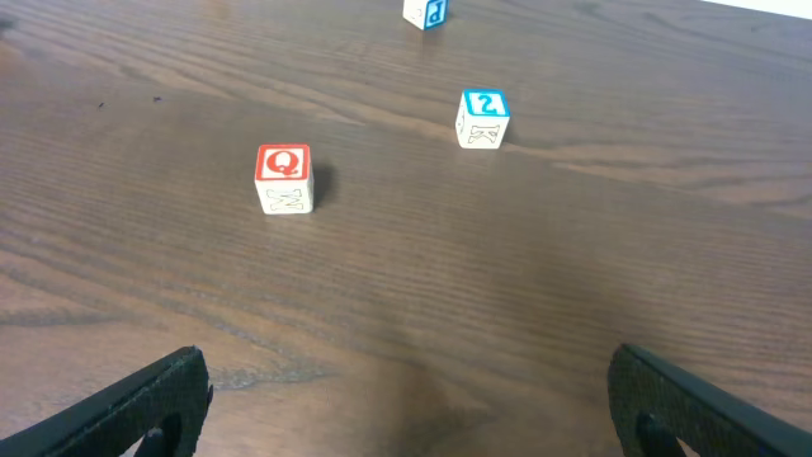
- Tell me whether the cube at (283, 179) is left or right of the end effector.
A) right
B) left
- B) left
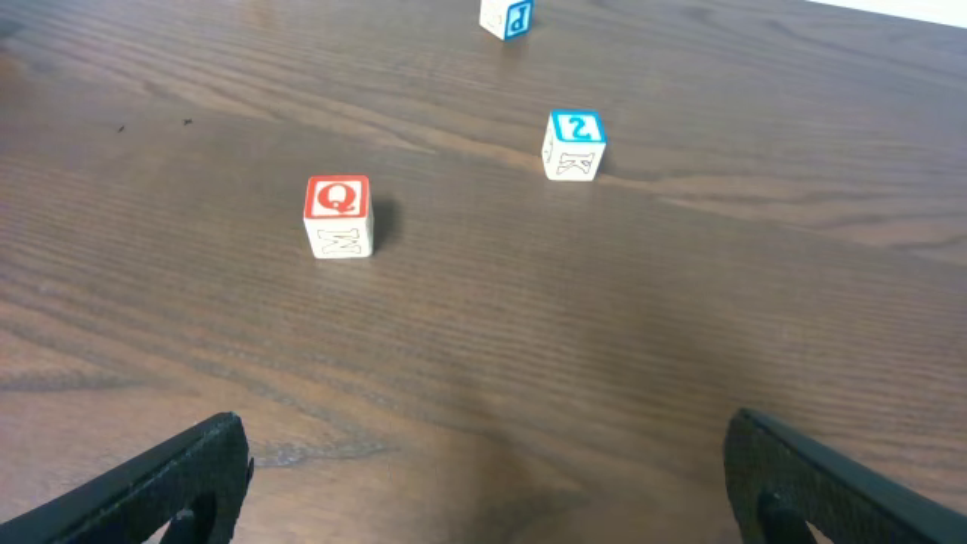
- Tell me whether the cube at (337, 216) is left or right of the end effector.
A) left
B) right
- A) left
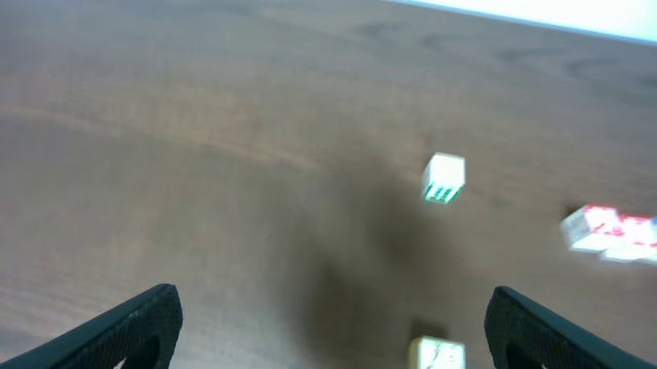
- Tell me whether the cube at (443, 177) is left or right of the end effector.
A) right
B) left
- A) right
